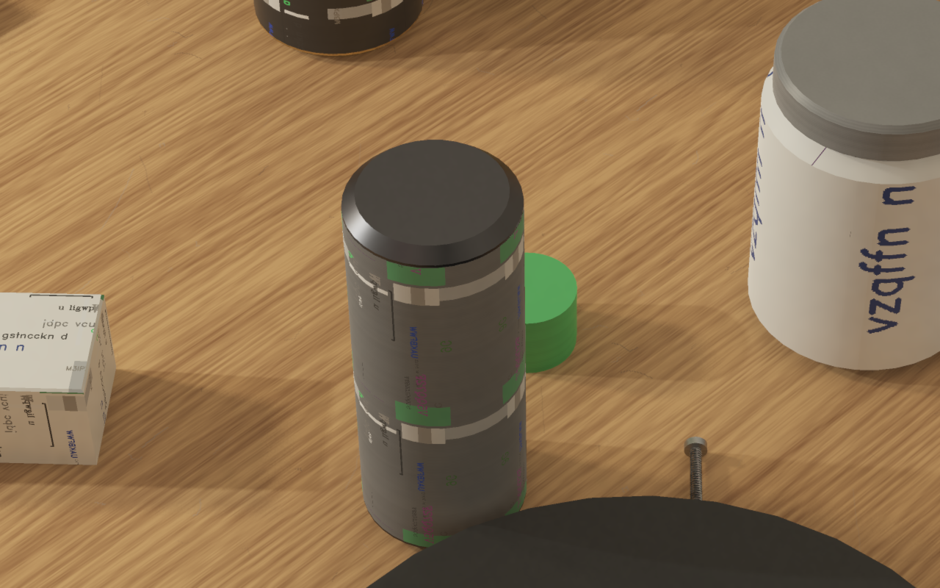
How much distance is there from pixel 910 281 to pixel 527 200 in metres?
0.160

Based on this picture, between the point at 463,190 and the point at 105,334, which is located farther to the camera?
the point at 105,334

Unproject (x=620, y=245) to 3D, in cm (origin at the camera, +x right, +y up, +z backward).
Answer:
(5.3, 1.7, -95.0)

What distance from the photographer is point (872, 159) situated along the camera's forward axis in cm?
83.6

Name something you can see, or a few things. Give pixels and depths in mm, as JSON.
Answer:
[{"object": "bolt", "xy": [695, 454], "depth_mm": 873}]

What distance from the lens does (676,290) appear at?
3.064 feet

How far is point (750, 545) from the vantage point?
83.1 centimetres

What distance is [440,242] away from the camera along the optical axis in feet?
2.494

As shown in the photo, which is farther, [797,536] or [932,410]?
[932,410]

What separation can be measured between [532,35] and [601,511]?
25.7cm

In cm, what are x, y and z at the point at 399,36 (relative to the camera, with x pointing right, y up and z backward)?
(-2.7, 9.9, -102.7)

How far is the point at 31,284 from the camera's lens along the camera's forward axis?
94.3 cm

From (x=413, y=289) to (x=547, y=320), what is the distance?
0.132 m

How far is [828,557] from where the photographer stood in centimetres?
82.5

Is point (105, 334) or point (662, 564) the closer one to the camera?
point (662, 564)

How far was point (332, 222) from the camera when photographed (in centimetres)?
96.2

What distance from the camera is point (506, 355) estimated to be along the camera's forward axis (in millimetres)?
800

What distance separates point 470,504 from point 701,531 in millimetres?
72
